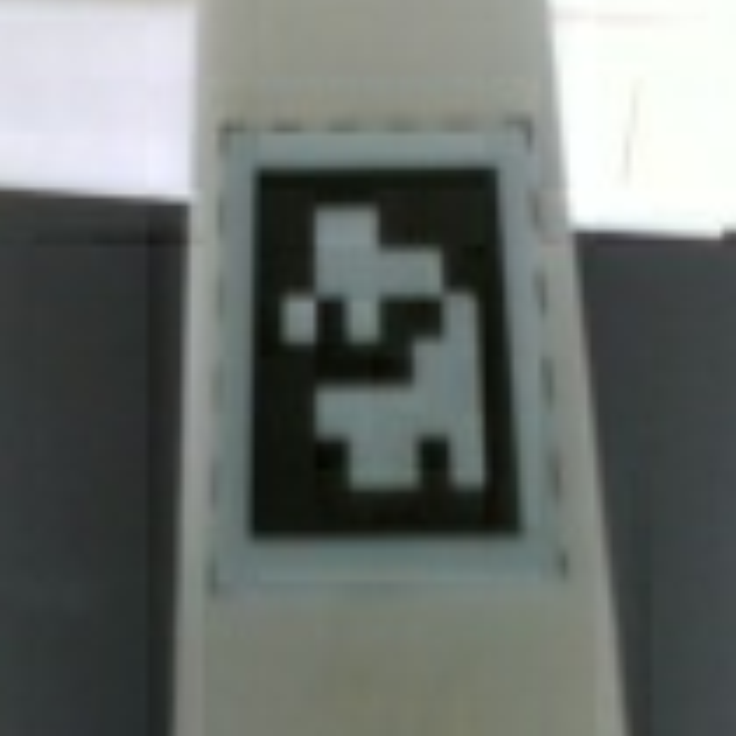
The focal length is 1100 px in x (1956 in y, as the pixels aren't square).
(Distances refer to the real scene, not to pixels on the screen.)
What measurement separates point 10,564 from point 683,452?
15.4cm

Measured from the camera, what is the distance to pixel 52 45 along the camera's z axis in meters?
0.160

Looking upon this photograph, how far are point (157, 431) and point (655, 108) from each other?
0.118 meters

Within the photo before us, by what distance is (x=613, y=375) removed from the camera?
22.8 cm

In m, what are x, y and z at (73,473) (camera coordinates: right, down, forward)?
(-0.066, 0.013, 0.245)

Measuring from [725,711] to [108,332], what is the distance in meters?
0.157

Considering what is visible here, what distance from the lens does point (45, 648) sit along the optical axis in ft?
0.894

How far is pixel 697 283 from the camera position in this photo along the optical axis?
0.711 feet

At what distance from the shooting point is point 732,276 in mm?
216

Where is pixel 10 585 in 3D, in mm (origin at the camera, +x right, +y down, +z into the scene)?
(-86, 29, 263)

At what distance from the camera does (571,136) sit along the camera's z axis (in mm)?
170

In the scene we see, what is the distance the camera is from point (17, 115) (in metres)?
0.164

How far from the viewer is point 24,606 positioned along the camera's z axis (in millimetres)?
266

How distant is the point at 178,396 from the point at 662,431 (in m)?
0.102

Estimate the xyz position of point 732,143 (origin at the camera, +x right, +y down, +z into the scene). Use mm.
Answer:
(54, -19, 169)

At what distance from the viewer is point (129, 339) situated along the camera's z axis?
22.8 cm
